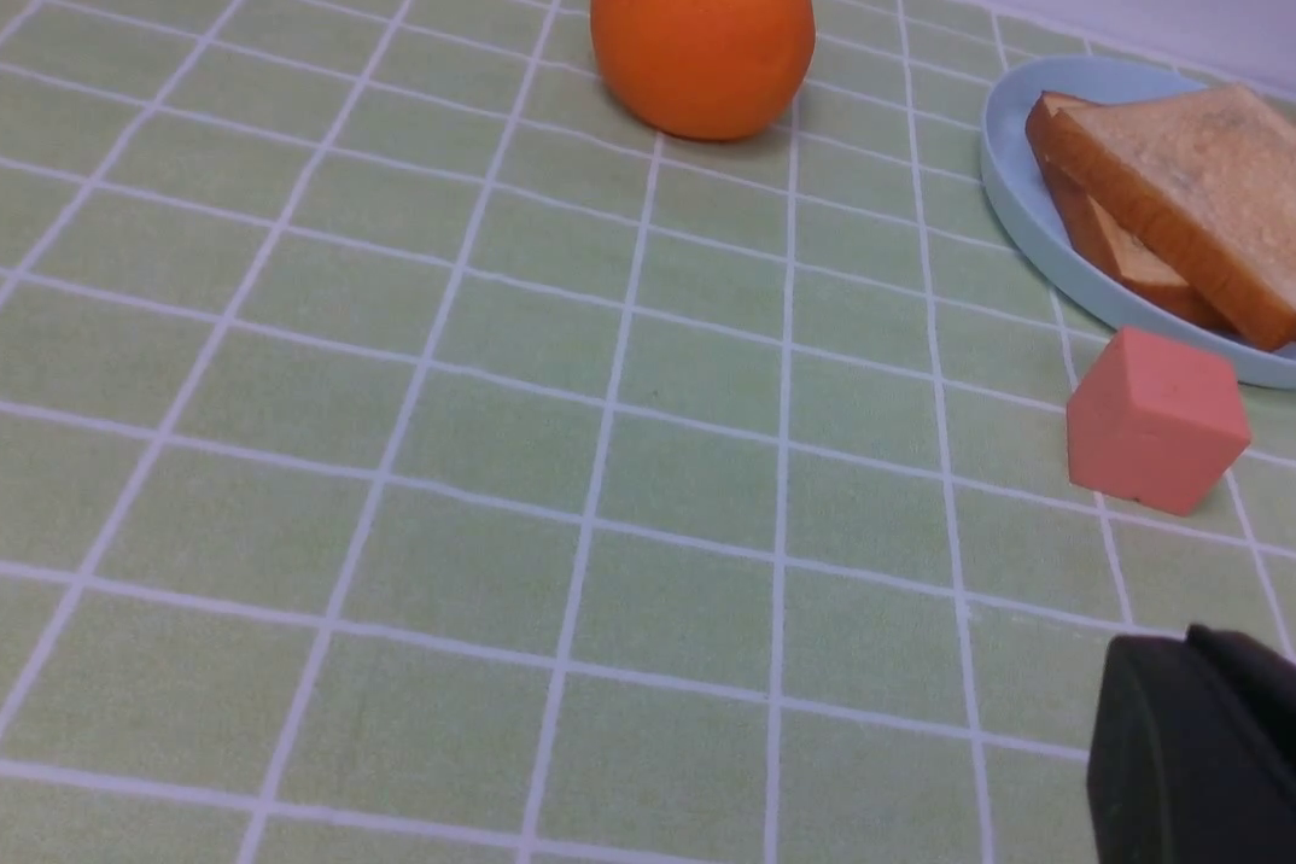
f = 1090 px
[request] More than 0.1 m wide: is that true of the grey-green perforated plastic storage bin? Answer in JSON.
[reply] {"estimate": null}
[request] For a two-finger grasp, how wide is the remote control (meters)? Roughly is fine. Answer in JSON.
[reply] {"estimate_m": null}
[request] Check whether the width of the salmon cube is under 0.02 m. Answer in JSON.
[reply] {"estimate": false}
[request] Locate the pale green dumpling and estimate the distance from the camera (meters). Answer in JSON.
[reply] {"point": null, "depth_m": null}
